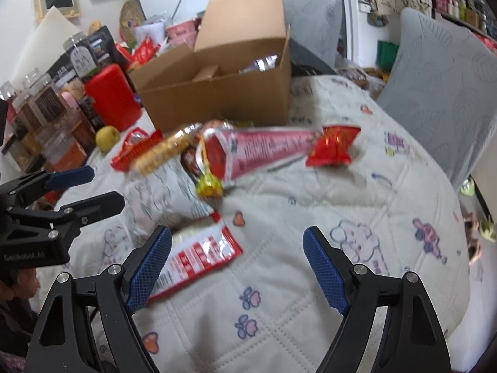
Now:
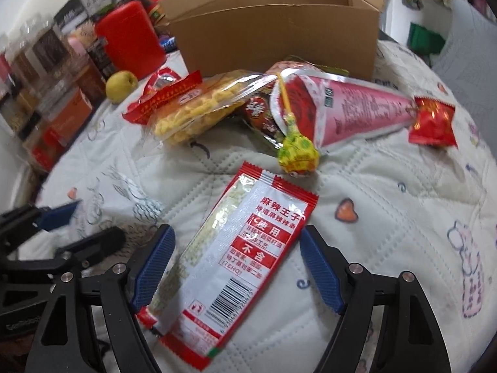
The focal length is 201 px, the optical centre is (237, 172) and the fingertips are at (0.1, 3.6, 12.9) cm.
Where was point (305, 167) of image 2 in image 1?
[211, 194]
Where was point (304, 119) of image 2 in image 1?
[218, 163]
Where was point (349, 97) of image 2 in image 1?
[250, 143]
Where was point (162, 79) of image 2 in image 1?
[135, 137]
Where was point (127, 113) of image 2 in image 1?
[112, 164]
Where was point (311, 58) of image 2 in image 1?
[235, 112]
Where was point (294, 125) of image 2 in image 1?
[208, 168]
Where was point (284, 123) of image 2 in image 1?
[203, 167]
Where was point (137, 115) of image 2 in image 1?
[120, 164]
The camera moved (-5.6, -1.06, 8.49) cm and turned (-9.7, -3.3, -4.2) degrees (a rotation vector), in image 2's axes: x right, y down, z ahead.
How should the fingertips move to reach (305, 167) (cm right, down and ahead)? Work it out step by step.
In image 1: (211, 194)
Lens distortion: small
With the camera's turn undone = (211, 194) rotated by (9.7, 3.3, 4.2) degrees = (223, 158)
Disparity in x = 223 - 305 = -82 px
Pixels from centre = 223 - 237 = -14 px
Depth = (focal length * move right - pixels from centre * move ahead) / disparity = (201 * (-5.6) - (-14) * 8.49) / (-82) = (-1125.6 - (-118.86)) / (-82) = -1006.74 / (-82) = 12.3 cm
Right of the camera = (x - centre x) * depth / focal length = (305 - 237) * 12.3 / 201 = 4.2 cm
Down from the camera = (y - centre y) * depth / focal length = (167 - 172) * 12.3 / 201 = -0.3 cm
Offset = (right, down, depth) - fingertips = (4.2, -0.3, 12.3) - (0.1, 3.6, 12.9) = (4.1, -3.9, -0.6) cm
Between the fingers? no
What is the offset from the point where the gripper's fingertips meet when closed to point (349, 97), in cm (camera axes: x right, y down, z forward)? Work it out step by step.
In image 1: (250, 143)
Lens distortion: too large to triangulate
Depth ~ 13.1 cm
Right of the camera ~ 8.8 cm
Down from the camera ~ -5.8 cm
Offset = (right, down, depth) - fingertips = (8.8, -5.8, 13.1) - (0.1, 3.6, 12.9) = (8.7, -9.4, 0.2) cm
Between the fingers? no
